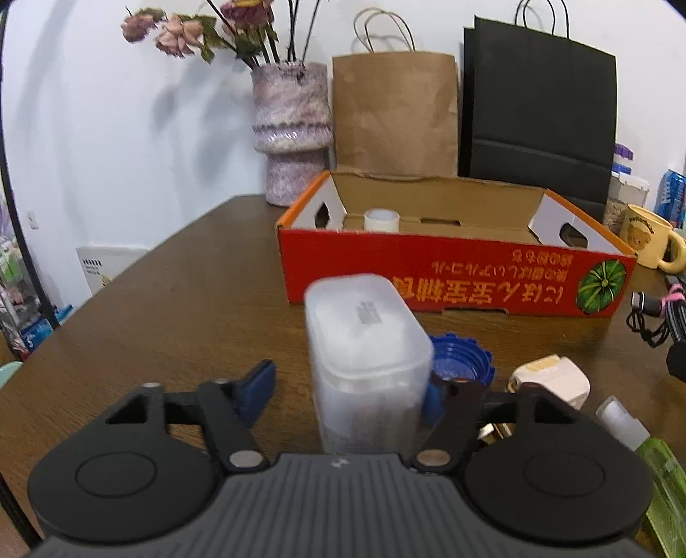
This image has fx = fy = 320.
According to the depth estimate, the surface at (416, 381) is 0.099 m from the camera.
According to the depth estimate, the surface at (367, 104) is 0.457 m from the camera.
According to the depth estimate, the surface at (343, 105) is 0.474 m from the camera.
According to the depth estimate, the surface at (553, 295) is 0.232 m from the camera.
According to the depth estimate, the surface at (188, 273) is 0.329 m from the camera.
